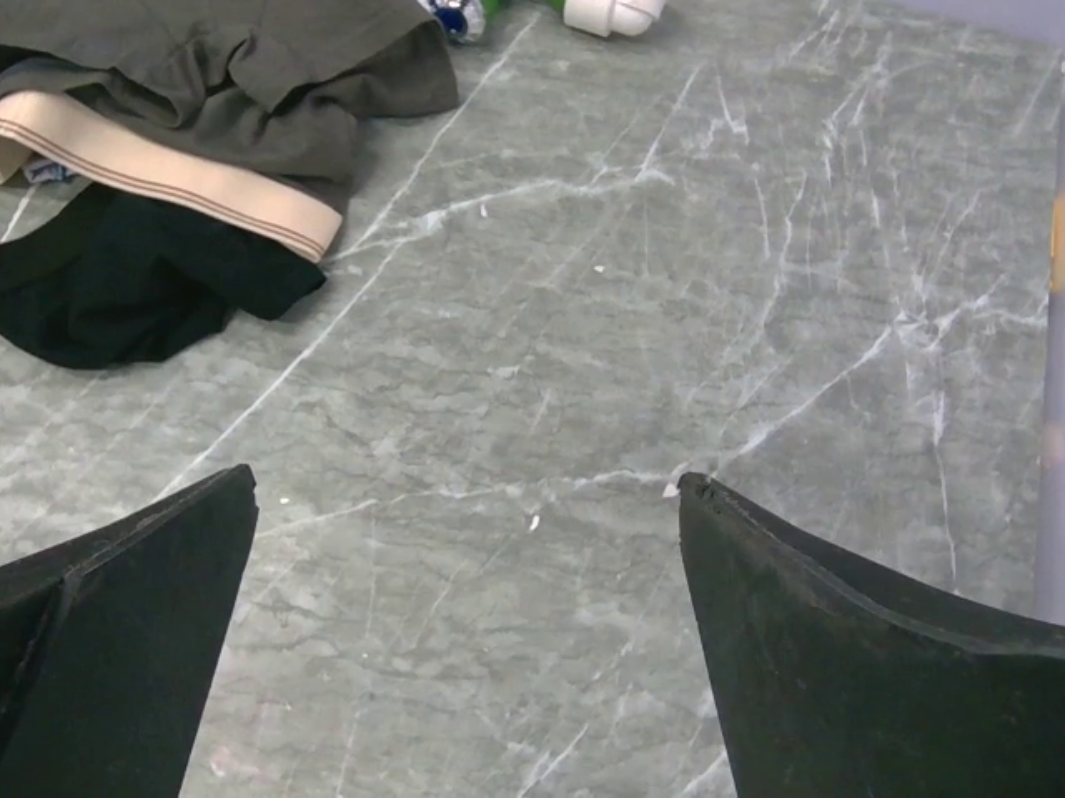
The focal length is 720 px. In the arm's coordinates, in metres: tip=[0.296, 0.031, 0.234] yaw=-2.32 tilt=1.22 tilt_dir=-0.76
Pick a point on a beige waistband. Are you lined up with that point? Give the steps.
Beige waistband: pixel (37, 123)
Where the gripper would land if it went straight down: (463, 587)
Offset right in the image ~ -0.221 m
Offset up in the image ~ 0.220 m
Image right, in the arm's axes = (cos(yaw), sin(yaw)) = (cos(-2.32), sin(-2.32)) = (-0.681, -0.732)
Image up, in the arm's axes = (-sin(yaw), cos(yaw)) = (0.732, -0.681)
Move = offset right * image right + offset up * image up = -0.221 * (-0.681, -0.732) + 0.220 * (0.732, -0.681) = (0.312, 0.012) m
New position = tip + move = (0.296, 0.031) + (0.312, 0.012) = (0.608, 0.043) m
Distance to move = sqrt(0.312**2 + 0.012**2) = 0.312 m
Lined up (within 0.02 m)? 0.312 >= 0.02, so no
